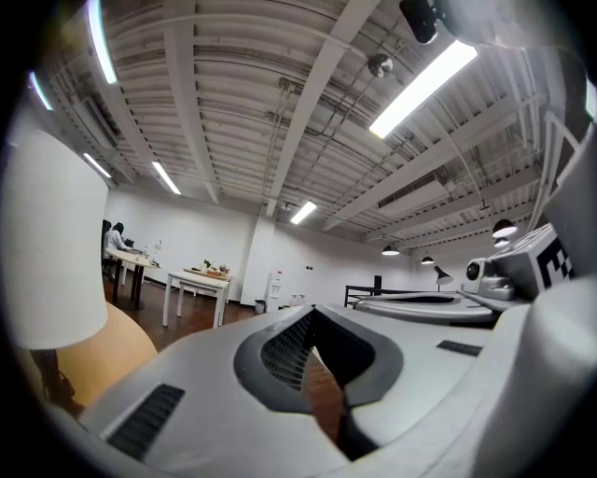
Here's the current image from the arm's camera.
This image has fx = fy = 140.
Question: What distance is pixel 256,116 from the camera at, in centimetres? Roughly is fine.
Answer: 147 cm, roughly.

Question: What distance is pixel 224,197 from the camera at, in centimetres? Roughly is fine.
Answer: 354 cm, roughly.

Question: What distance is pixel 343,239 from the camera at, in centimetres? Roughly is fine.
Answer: 474 cm, roughly.

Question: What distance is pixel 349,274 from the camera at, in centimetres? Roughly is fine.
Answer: 454 cm, roughly.

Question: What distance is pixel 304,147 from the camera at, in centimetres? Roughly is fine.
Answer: 197 cm, roughly.

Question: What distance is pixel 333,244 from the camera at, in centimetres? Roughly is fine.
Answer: 454 cm, roughly.

